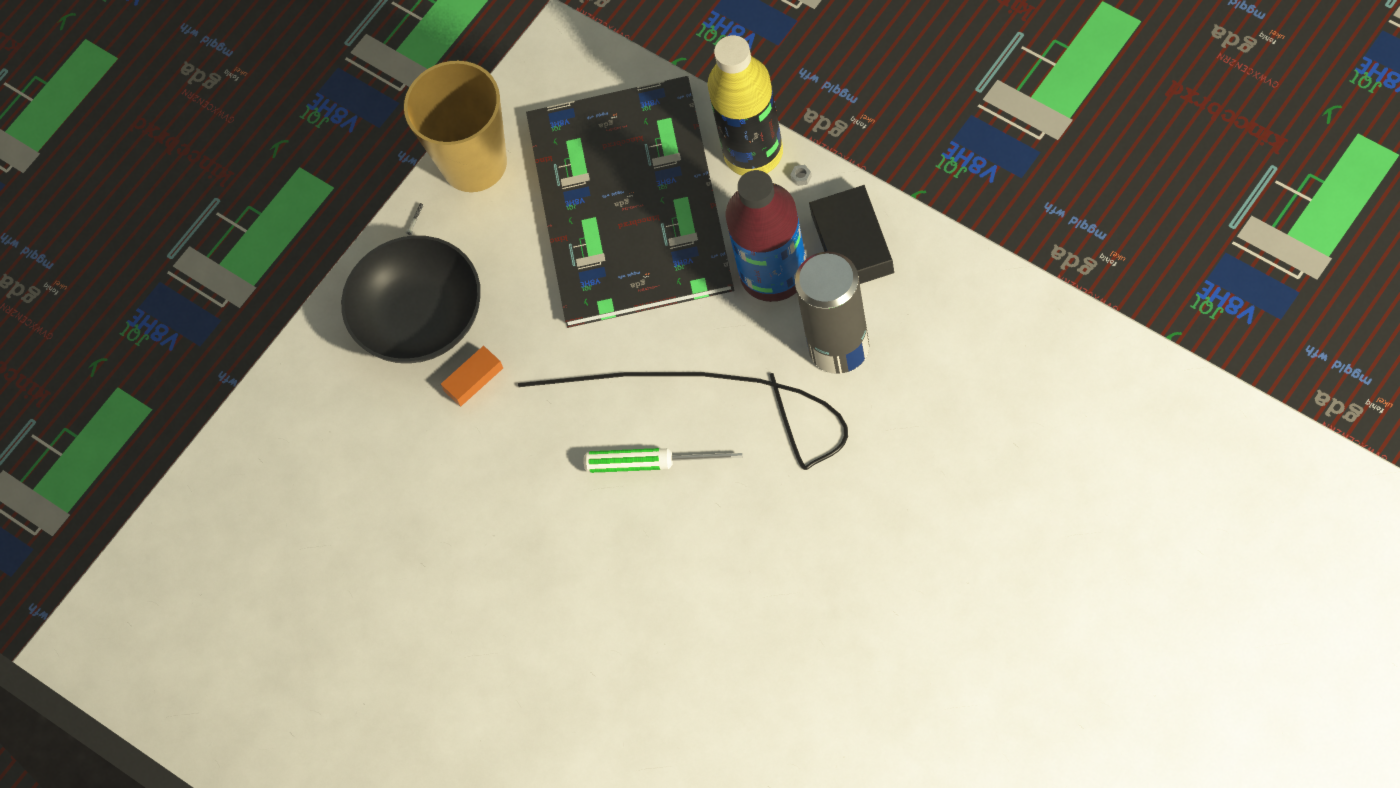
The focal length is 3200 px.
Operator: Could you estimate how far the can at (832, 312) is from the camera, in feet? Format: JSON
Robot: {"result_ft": 8.7}
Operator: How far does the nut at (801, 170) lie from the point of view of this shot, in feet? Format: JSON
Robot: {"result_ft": 9.4}
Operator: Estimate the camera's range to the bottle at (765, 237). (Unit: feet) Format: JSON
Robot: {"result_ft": 8.9}
